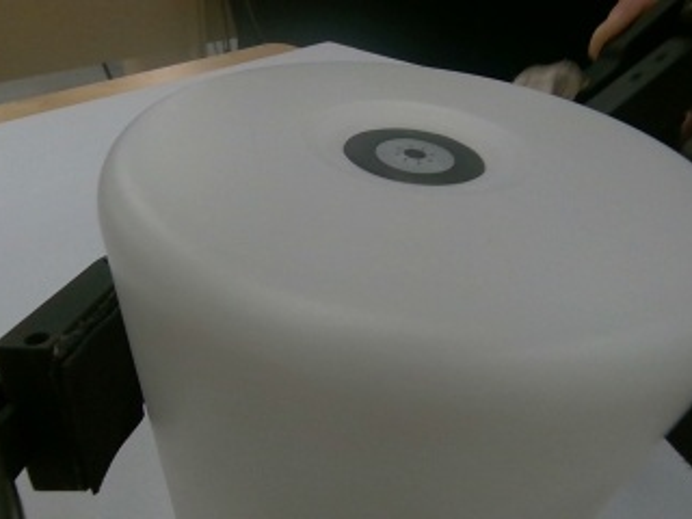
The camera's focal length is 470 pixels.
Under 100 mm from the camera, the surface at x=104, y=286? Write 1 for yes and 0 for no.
1

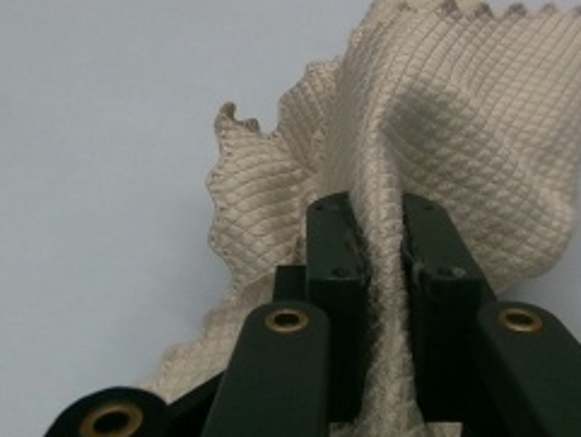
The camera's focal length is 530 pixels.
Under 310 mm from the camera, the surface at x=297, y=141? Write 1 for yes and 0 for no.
1

